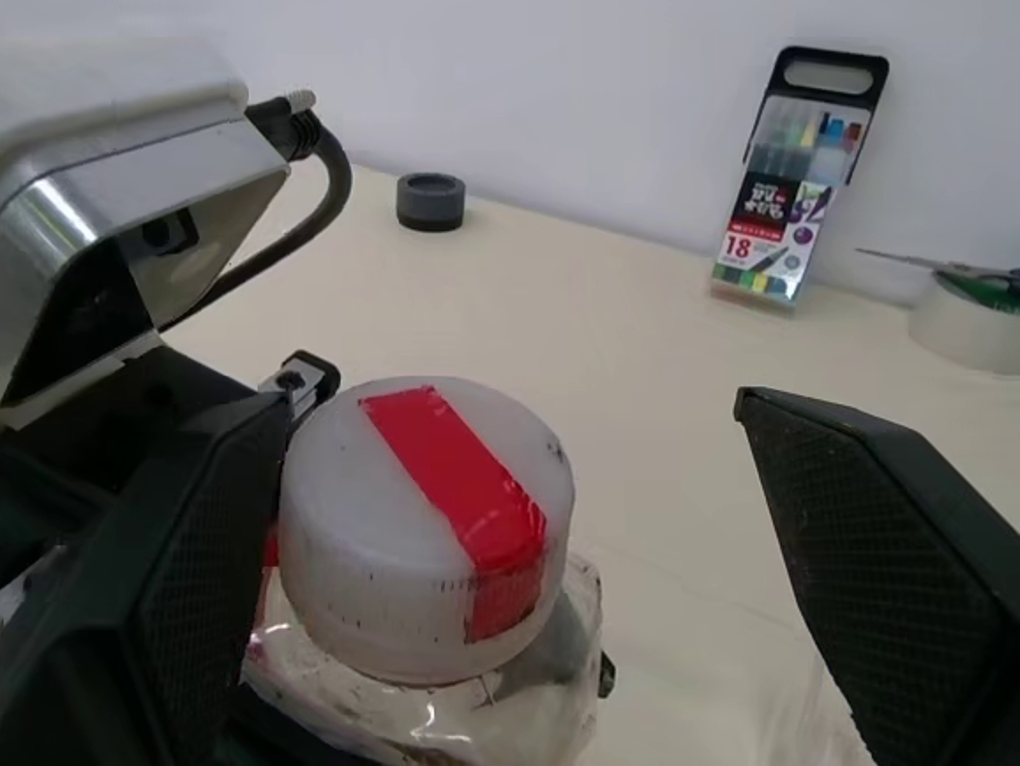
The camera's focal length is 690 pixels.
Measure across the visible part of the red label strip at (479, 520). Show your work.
Actual size ≈ 3.2 cm
Edges: (419, 389), (523, 617)
Size in pixels = √((523 - 419)² + (617 - 389)²) = 251 px
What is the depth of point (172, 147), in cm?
9.1
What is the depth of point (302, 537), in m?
0.083
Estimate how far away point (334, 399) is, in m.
0.097
